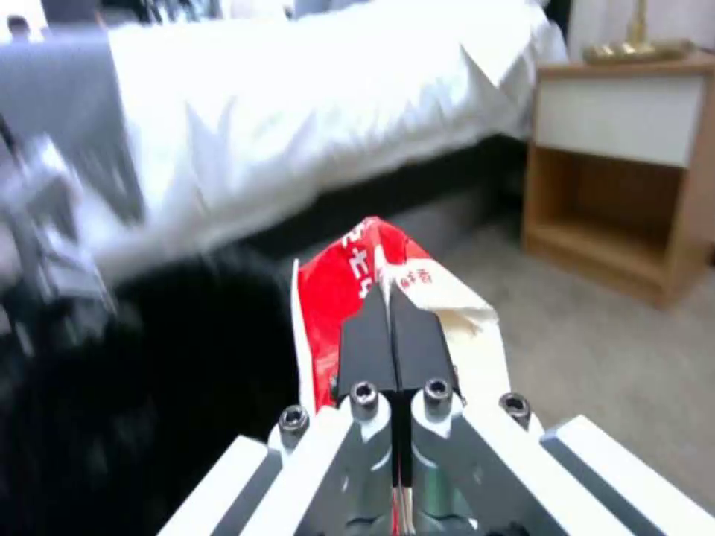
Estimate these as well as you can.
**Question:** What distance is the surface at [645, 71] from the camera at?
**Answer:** Around 32.3 inches

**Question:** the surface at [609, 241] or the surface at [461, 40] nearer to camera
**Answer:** The surface at [461, 40]

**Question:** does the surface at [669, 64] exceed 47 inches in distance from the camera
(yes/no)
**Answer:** No

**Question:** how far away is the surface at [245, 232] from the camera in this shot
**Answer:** Around 28.2 inches

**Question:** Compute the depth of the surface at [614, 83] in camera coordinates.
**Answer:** Around 34.4 inches

